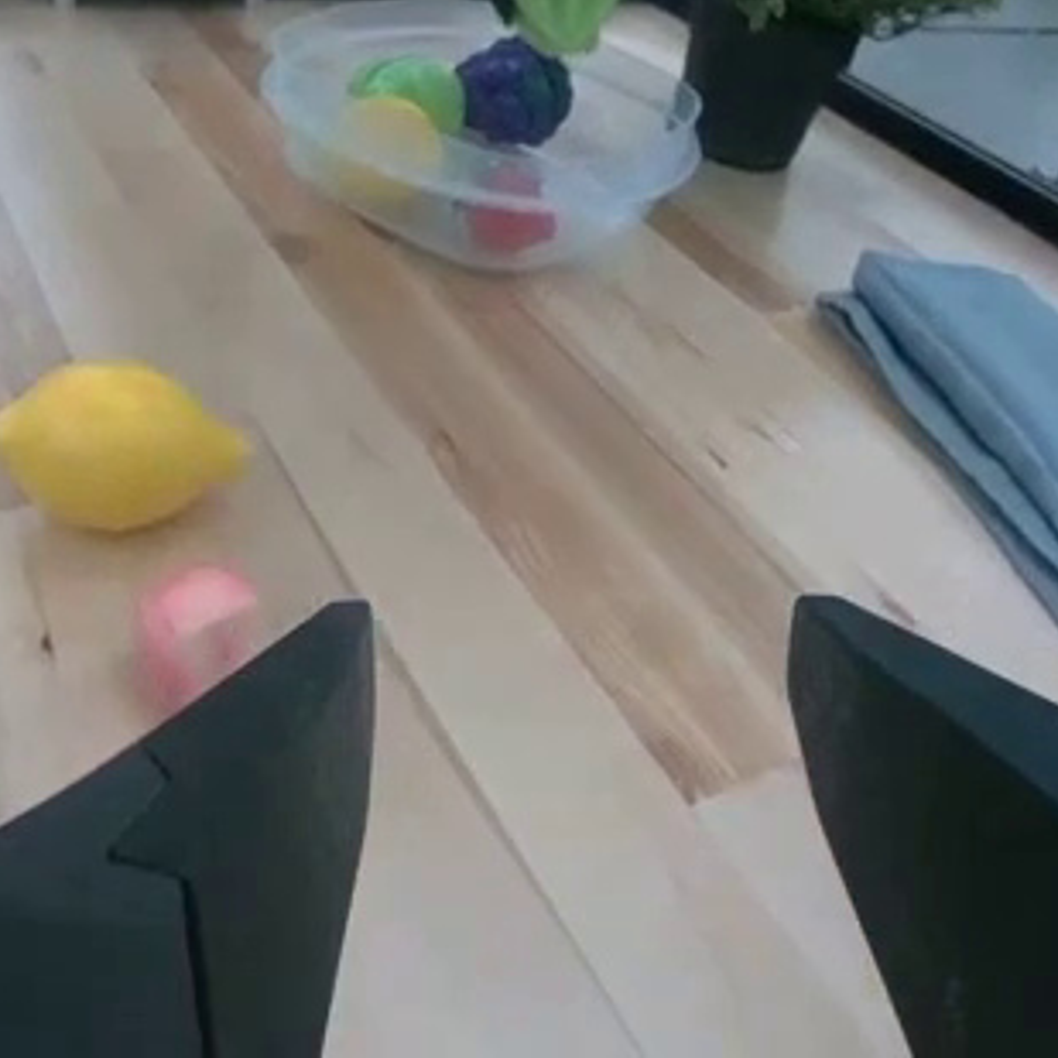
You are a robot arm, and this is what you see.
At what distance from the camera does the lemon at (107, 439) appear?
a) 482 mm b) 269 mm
b
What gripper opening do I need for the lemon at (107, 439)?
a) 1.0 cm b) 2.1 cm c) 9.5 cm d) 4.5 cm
d
